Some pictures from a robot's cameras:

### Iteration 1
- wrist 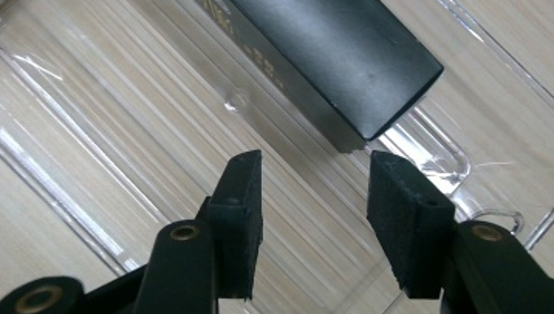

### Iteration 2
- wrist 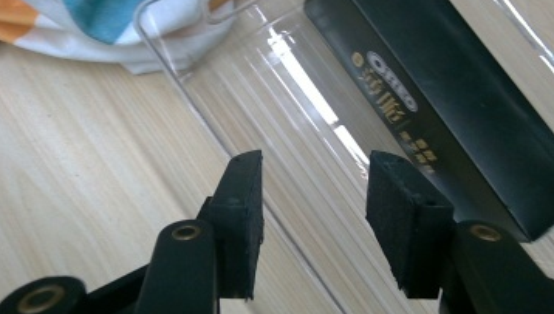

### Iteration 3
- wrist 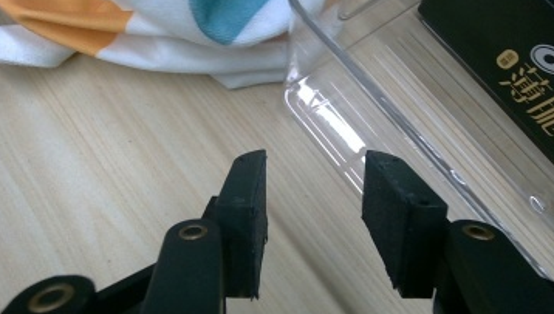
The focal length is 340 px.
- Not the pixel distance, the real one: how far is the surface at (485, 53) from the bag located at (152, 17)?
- The distance is about 0.162 m.
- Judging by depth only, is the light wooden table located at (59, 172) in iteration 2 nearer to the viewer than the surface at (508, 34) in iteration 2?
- Yes.
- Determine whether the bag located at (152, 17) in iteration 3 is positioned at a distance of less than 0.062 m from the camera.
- No.
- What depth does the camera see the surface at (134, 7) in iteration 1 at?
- Around 0.196 m.
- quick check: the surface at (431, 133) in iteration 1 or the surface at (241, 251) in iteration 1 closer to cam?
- The surface at (241, 251) in iteration 1 sits closer.
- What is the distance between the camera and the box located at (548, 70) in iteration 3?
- Maybe 0.147 m.
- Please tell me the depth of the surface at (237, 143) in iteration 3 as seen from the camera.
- Roughly 0.172 m from the viewpoint.
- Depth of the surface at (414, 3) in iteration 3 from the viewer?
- Roughly 0.202 m from the viewpoint.
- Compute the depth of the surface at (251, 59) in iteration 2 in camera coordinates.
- Close to 0.224 m.
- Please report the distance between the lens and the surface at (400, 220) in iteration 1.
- Roughly 0.080 m from the viewpoint.
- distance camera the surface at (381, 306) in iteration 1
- Depth: 0.188 m.
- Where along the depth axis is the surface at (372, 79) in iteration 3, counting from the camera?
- I'd say 0.185 m.
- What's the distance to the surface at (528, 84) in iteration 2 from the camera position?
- The surface at (528, 84) in iteration 2 sits about 0.238 m away.
